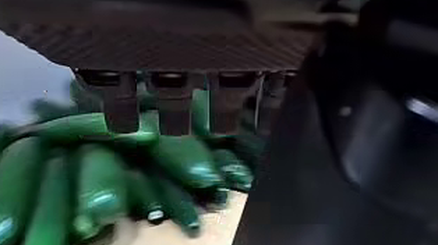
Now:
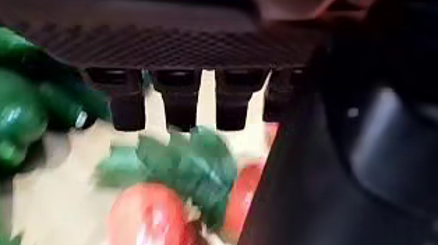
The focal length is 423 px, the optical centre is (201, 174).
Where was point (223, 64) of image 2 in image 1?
on the gripper
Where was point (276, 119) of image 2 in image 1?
on the gripper
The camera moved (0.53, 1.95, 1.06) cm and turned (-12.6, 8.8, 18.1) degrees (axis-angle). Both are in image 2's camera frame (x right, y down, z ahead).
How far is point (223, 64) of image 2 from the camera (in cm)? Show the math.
Match in image 1: it moves with the camera, so can't triangulate
Depth ≈ 8.0 cm
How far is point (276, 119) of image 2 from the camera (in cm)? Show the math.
Match in image 1: it moves with the camera, so can't triangulate
Depth ≈ 12.4 cm
